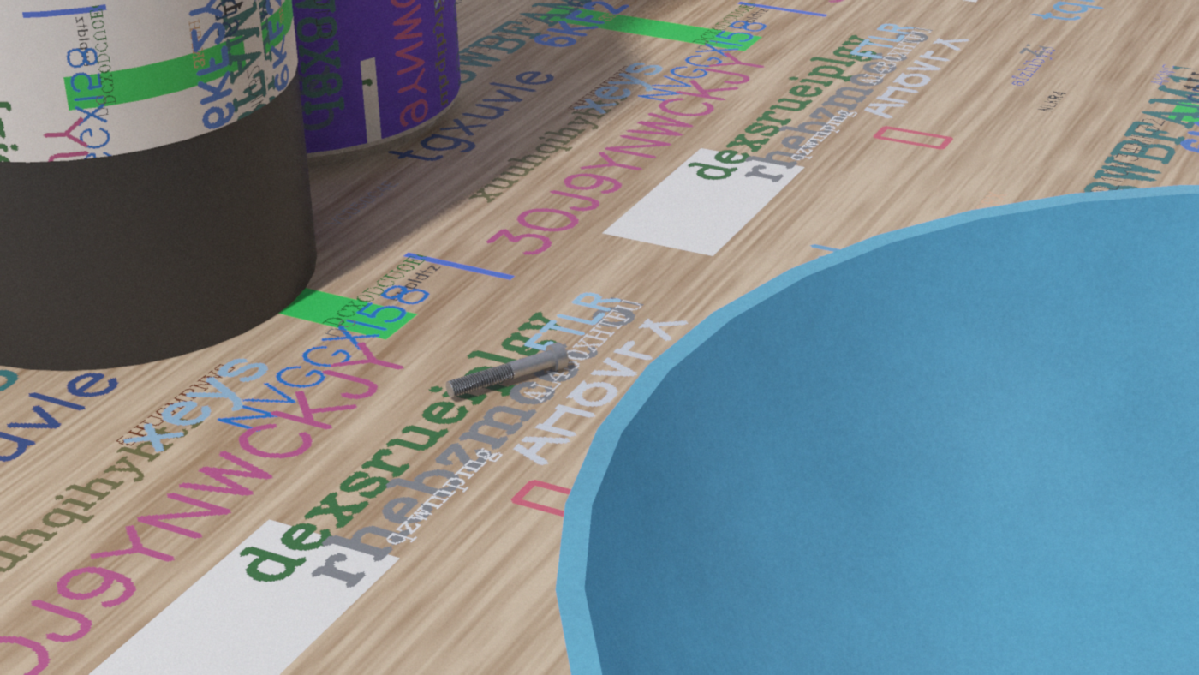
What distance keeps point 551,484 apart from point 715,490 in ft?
0.23

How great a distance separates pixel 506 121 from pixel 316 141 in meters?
0.05

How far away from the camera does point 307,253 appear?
15.06 inches

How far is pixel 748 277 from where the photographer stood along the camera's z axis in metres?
0.38

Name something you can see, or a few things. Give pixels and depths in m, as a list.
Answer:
- bolt (510,370): 0.347 m

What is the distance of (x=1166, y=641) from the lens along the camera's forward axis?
0.899 feet

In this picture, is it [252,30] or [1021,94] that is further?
[1021,94]

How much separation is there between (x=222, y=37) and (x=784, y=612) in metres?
0.15

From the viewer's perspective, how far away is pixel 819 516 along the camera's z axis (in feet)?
0.87

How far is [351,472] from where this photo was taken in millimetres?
326

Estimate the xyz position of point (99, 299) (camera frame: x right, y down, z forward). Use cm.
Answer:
(-8.6, -0.7, 35.1)

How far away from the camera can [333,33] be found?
1.363 feet

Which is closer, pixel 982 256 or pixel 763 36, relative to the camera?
pixel 982 256

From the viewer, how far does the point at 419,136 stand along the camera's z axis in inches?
17.51

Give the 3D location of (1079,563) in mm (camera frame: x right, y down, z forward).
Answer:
(66, 31, 280)

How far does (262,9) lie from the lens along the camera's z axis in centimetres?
35.1

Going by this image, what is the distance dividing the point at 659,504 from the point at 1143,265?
91 millimetres

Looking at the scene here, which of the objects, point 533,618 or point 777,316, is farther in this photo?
point 533,618
